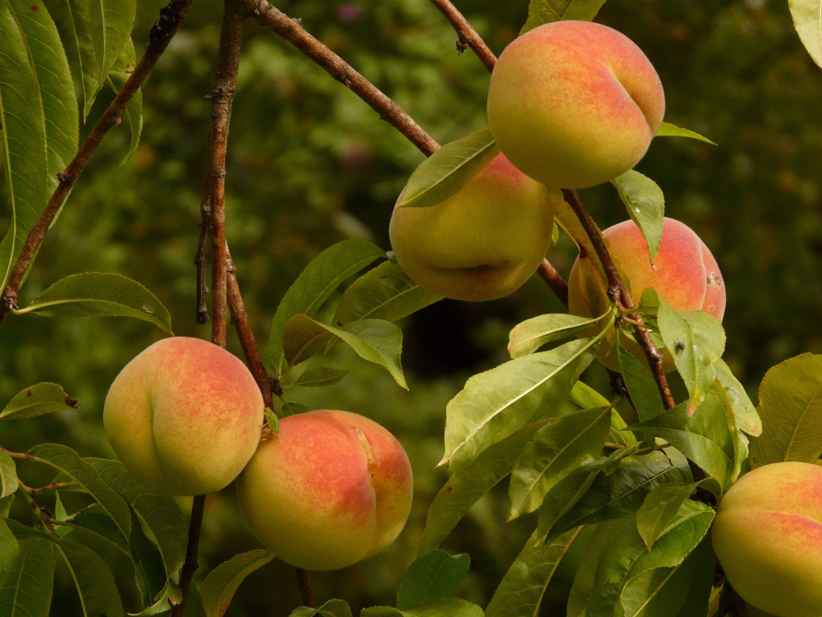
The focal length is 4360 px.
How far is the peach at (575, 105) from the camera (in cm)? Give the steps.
Edges: (487, 105), (665, 105)
Physical size: about 6.6 cm
Size in the image = 665 - 487 = 178 px
Depth = focal length * physical size / size in the image = 4360 * 6.6 / 178 = 161.7 cm
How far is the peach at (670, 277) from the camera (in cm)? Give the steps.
Edges: (571, 313), (708, 248)
Physical size: about 6.0 cm
Size in the image = sqrt((708 - 571)^2 + (313 - 248)^2) = 152 px
Depth = focal length * physical size / size in the image = 4360 * 6.0 / 152 = 172.1 cm
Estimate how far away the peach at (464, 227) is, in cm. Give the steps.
Edges: (401, 268), (549, 196)
Physical size: about 6.3 cm
Size in the image = sqrt((549 - 401)^2 + (268 - 196)^2) = 165 px
Depth = focal length * physical size / size in the image = 4360 * 6.3 / 165 = 166.5 cm
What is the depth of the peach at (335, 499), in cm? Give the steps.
Edges: (237, 489), (412, 489)
Physical size: about 6.8 cm
Size in the image = 412 - 237 = 175 px
Depth = focal length * physical size / size in the image = 4360 * 6.8 / 175 = 169.4 cm
